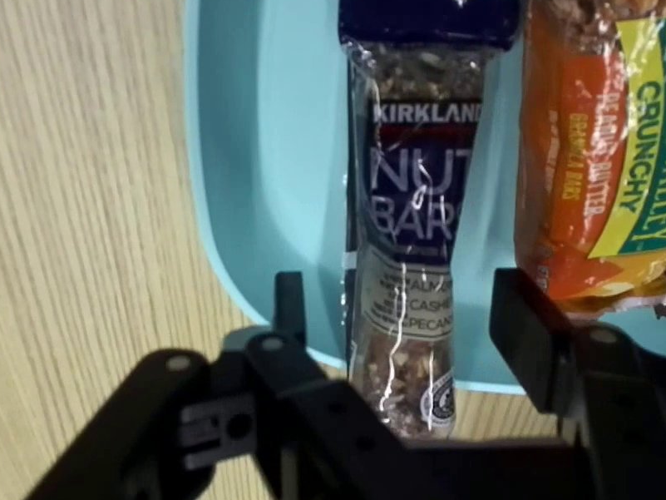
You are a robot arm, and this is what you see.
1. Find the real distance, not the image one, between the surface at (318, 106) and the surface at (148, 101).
About 5.4 centimetres apart.
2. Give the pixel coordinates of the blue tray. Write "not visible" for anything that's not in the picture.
(227, 114)
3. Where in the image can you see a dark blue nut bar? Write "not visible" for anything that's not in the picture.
(416, 198)
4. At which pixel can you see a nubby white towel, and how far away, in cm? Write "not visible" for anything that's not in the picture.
not visible
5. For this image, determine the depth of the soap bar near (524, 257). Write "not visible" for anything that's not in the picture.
not visible
